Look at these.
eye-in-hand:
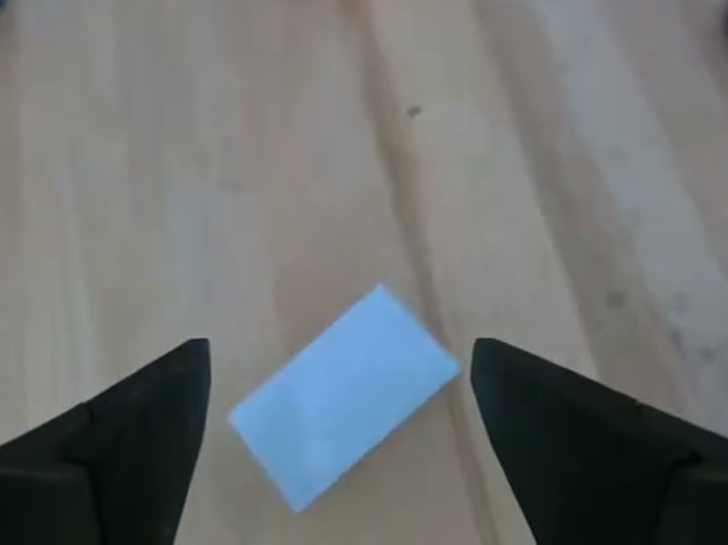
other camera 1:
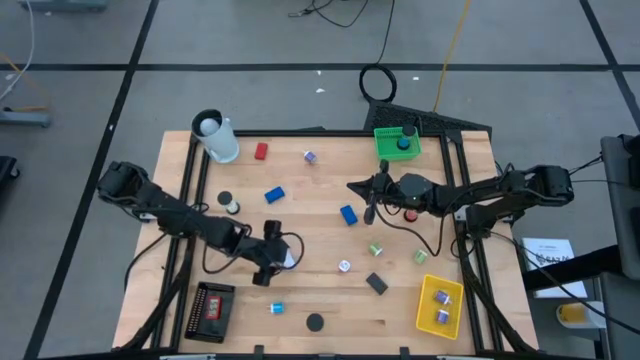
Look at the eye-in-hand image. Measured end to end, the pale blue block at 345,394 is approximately 2.4 inches.
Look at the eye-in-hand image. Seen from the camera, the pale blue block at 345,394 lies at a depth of 5.8 inches.
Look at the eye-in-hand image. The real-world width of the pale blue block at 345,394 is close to 1.3 inches.
